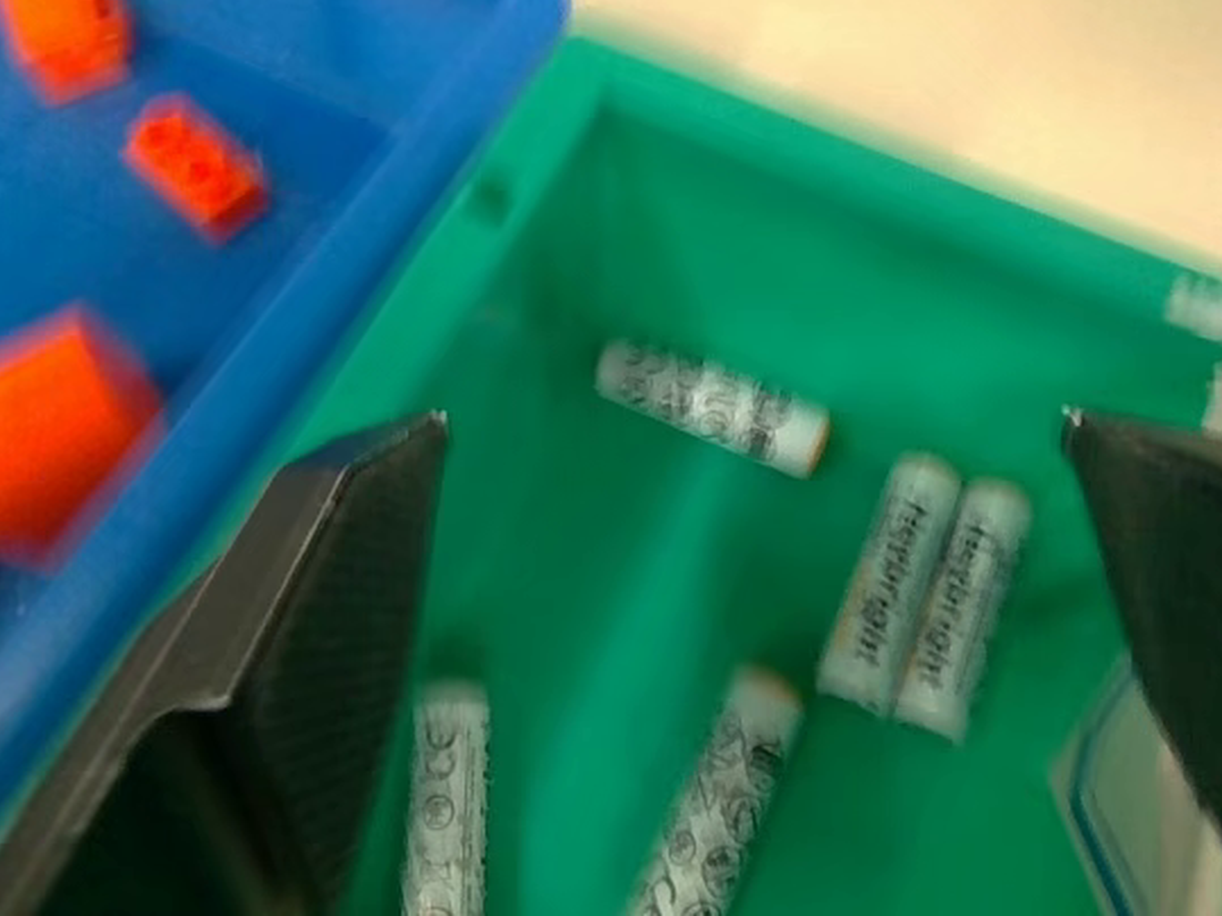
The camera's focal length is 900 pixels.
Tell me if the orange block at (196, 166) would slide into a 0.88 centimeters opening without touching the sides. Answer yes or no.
no
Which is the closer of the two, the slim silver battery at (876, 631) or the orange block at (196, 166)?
Should be the slim silver battery.
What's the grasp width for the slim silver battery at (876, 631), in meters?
Just about 0.013 meters.
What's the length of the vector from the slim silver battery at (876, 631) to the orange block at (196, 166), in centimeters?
My estimate is 17.4 centimeters.
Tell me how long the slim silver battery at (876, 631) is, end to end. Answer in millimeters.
I make the slim silver battery at (876, 631) about 51 millimeters.
